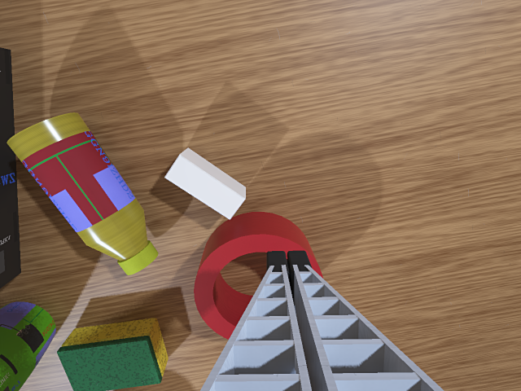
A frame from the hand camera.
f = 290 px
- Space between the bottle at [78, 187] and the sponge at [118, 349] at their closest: 7.0 centimeters
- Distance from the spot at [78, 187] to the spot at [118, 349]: 16.2 centimeters
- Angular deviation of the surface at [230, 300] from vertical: 0°
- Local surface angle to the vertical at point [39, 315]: 9°
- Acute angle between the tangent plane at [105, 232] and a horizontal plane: 13°
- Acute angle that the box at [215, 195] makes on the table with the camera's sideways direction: 36°
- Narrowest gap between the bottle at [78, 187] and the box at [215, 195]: 3.5 centimeters
